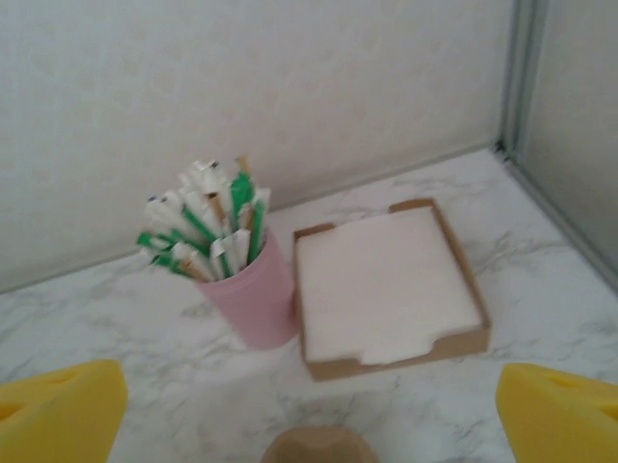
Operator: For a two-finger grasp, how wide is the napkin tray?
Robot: 214 mm
